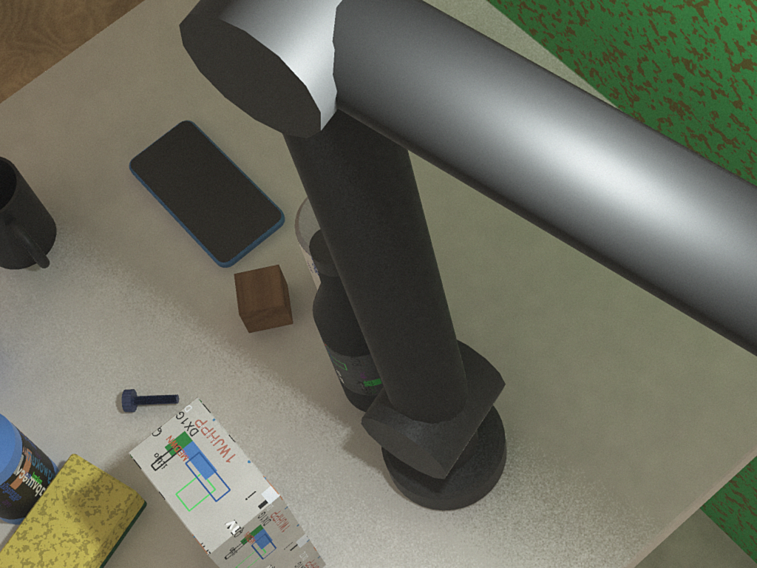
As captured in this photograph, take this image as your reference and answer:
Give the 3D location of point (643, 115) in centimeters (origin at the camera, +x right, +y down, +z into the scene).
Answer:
(25.5, -16.2, 122.7)

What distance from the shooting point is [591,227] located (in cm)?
49.2

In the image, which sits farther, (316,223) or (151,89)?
(151,89)

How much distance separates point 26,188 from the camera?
1.103 metres

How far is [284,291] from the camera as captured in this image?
1072 millimetres

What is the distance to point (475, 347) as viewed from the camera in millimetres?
1056

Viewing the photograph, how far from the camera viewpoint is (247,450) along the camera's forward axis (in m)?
1.043

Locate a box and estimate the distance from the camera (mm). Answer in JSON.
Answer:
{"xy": [222, 495], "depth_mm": 842}

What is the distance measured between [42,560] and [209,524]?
22.5cm

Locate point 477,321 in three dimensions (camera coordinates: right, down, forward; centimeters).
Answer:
(8.3, 3.1, 106.7)

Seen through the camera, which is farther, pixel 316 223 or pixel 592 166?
pixel 316 223

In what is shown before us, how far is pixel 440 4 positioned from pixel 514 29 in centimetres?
7.9

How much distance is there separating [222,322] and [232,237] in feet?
0.264

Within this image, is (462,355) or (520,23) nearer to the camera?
(462,355)

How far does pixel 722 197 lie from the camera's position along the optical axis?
478 millimetres

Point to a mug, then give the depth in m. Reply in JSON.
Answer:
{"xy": [22, 222], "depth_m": 1.106}

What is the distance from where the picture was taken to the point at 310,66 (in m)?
0.511

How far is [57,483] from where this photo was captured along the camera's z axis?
1019 mm

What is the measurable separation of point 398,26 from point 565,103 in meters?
0.074
